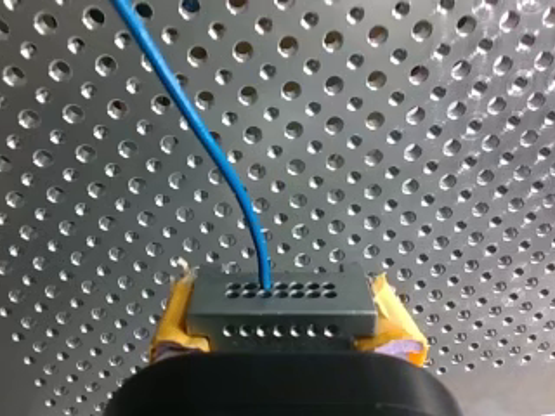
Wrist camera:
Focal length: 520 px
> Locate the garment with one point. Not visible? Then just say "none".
none
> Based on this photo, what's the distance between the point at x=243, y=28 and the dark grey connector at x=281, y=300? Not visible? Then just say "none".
About 14.6 cm.
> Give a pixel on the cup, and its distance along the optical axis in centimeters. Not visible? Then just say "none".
none
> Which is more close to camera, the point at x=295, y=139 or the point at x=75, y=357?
The point at x=295, y=139.
